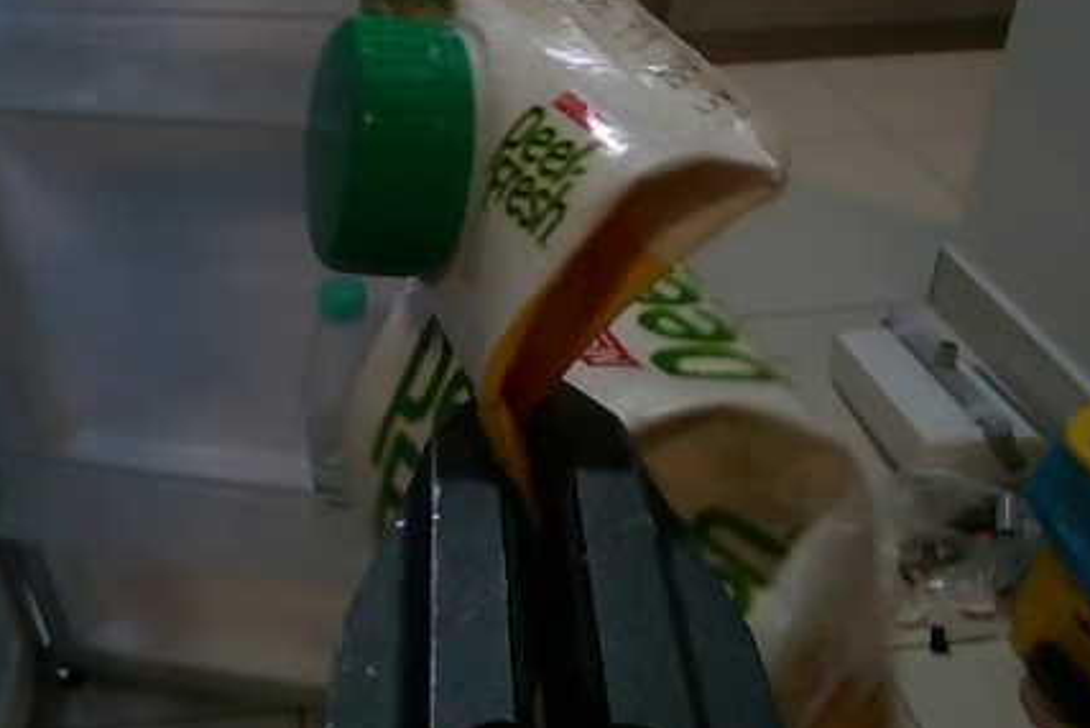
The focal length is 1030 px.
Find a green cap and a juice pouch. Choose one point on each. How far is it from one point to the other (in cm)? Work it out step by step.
Green cap: at (391, 98), depth ≈ 10.2 cm
Juice pouch: at (522, 144), depth ≈ 9.7 cm
Offset across the image ≈ 1.3 cm
Depth offset = 10.2 - 9.7 = 0.5 cm
Straight-line distance = sqrt(offset across the image^2 + depth offset^2) = sqrt(1.3^2 + 0.5^2) = 1.4 cm
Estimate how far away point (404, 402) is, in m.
0.13
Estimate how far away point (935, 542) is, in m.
1.00
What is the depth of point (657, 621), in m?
0.07
